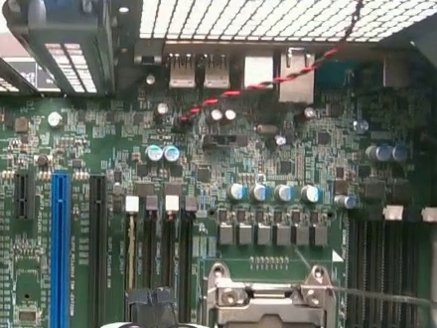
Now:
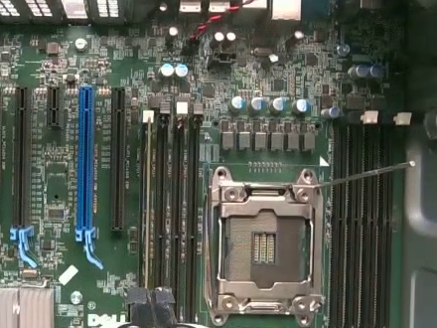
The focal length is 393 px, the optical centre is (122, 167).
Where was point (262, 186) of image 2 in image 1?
[266, 287]
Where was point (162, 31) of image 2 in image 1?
[150, 104]
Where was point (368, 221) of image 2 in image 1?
[389, 327]
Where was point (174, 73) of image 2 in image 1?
[163, 156]
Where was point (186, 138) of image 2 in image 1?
[177, 231]
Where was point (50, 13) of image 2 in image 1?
[16, 89]
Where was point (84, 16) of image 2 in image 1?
[58, 89]
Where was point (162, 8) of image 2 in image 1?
[149, 81]
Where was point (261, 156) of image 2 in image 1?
[265, 251]
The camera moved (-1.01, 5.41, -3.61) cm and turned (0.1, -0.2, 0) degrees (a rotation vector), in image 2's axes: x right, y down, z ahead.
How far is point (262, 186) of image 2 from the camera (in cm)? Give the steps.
Match in image 1: (266, 287)
Lens distortion: small
Corrected for the turn = (266, 287) rotated by (-0.1, 0.2, 0) degrees = (268, 288)
Shift in y = 288 - 186 = 102 px
Pixels from centre = 288 - 167 = 121 px
Depth = (focal length · move down - pixels from centre · move ahead) / shift = (393 · 5.41 - 121 · (-3.61)) / 102 = (2126.13 - (-436.81)) / 102 = 2562.94 / 102 = 25.1 cm
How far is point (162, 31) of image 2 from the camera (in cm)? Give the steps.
Match in image 1: (150, 104)
Lens distortion: small
Corrected for the turn = (150, 104) rotated by (-0.1, 0.2, 0) degrees = (151, 105)
Shift in y = 105 - 31 = 74 px
Pixels from centre = 105 - 167 = -62 px
Depth = (focal length · move down - pixels from centre · move ahead) / shift = (393 · 5.41 - (-62) · (-3.61)) / 74 = (2126.13 - 223.82) / 74 = 1902.31 / 74 = 25.7 cm
